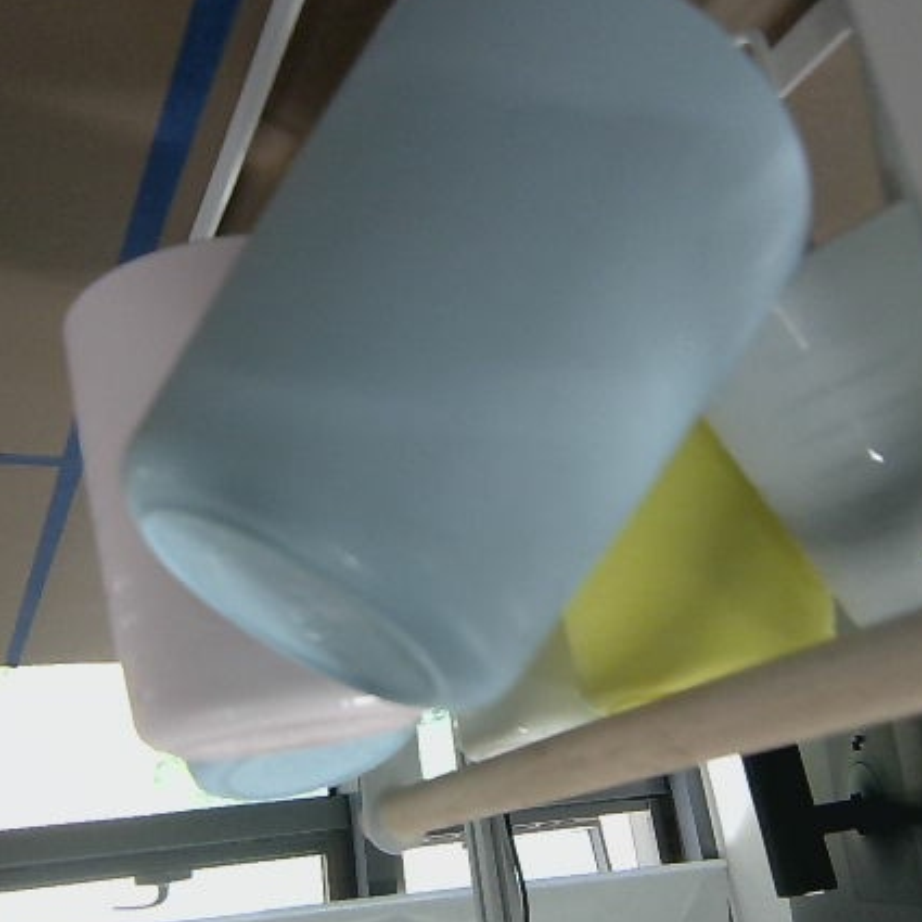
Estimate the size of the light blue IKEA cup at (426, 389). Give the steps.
Actual size ≈ 9.7 cm
Edges: (262, 639), (683, 2)
Apparent size = √((683 - 262)² + (639 - 2)²) = 764 px
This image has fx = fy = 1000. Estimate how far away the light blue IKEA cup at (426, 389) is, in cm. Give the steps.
Distance = focal length × actual size / apparent size = 1000 × 9.7 / 764 = 12.7 cm
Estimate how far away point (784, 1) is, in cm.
24.4
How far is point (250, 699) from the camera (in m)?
0.16
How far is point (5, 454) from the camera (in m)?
0.43
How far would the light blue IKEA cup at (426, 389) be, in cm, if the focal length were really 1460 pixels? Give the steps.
Distance = focal length × actual size / apparent size = 1460 × 9.7 / 764 = 18.5 cm
